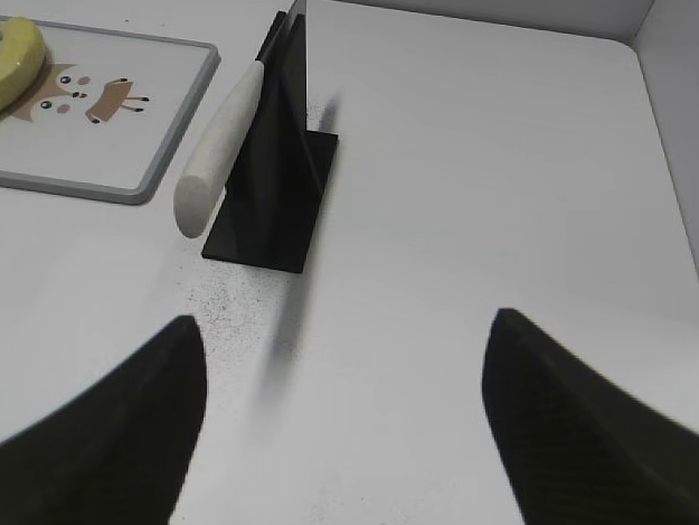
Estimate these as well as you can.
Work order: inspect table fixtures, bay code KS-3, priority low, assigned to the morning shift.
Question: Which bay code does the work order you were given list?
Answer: Bay code KS-3

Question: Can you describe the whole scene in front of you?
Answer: I'm looking down at a white tabletop that is mostly empty on the right. Towards the upper left is a black upright piece on a flat black base, with a pale, rounded bar slanting beside it, and further left is a white board with a grey rim, a cartoon animal print and something yellow on it. Two dark, blurred gripper fingers show at the bottom of the view.

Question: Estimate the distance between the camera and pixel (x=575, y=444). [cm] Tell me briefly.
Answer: Roughly 8.0 centimeters.

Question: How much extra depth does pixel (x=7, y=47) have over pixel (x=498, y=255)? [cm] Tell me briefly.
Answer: Approximately 6.6 centimeters.

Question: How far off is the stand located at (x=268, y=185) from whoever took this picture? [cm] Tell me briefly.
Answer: Roughly 38.8 centimeters.

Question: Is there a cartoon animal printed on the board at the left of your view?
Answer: Yes, the board has a cartoon animal printed on it.

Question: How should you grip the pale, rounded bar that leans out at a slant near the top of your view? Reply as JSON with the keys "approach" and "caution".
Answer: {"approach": "Tilt the gripper to match the slant of the bar and close the fingers across its narrow width", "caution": "Lift slowly so that whatever it rests against does not tip or slide"}

